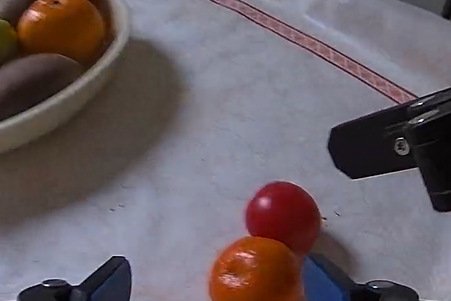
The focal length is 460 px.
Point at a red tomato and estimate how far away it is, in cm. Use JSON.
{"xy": [281, 213], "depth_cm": 19.1}
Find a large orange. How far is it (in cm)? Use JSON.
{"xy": [254, 279], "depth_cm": 16.3}
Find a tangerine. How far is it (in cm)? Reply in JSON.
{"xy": [66, 24], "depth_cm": 27.6}
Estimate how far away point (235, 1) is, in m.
0.38
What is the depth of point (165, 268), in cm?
20.2
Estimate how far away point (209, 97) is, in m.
0.28
